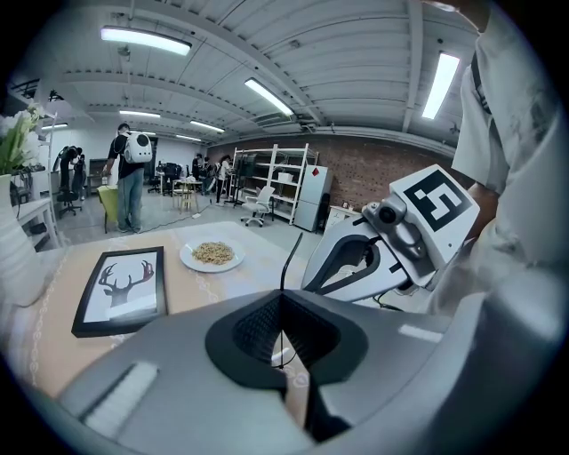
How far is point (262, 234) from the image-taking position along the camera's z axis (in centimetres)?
255.3

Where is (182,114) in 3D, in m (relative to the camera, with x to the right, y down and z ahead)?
(-3.148, -3.578, 3.040)

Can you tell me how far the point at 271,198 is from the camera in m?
3.61

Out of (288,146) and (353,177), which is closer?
(353,177)

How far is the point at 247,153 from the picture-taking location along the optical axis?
4.17 meters

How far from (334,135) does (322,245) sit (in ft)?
13.05

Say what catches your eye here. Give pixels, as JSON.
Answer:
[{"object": "glasses", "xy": [285, 263]}]

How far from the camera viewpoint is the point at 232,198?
4478 millimetres

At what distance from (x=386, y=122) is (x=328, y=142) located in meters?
1.51

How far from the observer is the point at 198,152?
5.13 metres

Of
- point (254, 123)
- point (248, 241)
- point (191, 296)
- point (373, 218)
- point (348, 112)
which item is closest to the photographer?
point (373, 218)

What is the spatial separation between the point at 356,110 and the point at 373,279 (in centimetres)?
356.0

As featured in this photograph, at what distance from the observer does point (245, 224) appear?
281.3cm

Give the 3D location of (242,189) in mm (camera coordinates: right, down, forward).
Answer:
(-1264, -1157, 4425)

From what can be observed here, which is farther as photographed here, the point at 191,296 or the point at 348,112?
the point at 348,112

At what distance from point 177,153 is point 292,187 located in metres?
5.29

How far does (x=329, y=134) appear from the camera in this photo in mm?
3087

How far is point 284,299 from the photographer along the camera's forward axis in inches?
3.94
